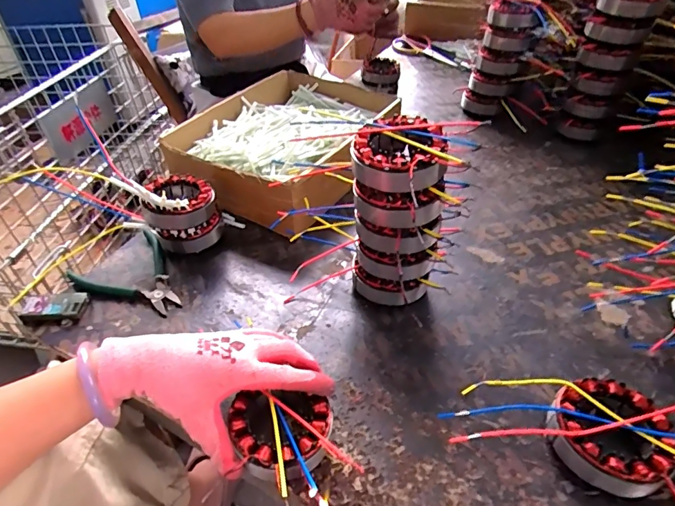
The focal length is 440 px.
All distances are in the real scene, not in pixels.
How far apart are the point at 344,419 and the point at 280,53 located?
0.841 metres

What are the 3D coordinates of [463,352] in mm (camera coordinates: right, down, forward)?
(128, 102, 453)

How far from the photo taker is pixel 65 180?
3.343 ft

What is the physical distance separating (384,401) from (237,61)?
0.831m

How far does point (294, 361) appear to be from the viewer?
37.8cm

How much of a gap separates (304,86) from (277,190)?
33.8cm

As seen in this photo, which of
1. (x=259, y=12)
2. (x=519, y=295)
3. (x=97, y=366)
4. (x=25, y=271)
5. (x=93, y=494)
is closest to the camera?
(x=97, y=366)

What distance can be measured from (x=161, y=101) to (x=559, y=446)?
1.386m

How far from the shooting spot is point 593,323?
0.481 metres

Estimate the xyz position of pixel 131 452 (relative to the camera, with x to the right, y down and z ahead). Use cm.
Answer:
(-21.1, 20.4, 43.5)

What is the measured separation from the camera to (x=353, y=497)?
1.147 ft

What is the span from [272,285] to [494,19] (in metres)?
0.610

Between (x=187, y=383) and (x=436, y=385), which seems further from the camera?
(x=436, y=385)

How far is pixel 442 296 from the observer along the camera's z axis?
1.655 feet

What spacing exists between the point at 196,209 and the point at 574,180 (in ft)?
1.850

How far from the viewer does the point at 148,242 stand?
577 millimetres

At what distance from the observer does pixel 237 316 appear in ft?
1.600

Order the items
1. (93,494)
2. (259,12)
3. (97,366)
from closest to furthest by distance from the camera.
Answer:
(97,366)
(93,494)
(259,12)

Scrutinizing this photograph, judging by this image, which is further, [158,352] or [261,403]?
[261,403]

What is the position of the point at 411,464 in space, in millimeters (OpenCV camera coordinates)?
(61, 177, 370)

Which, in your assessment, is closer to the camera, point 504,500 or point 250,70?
point 504,500

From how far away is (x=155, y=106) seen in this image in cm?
136.4

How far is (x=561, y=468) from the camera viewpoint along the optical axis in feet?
1.209
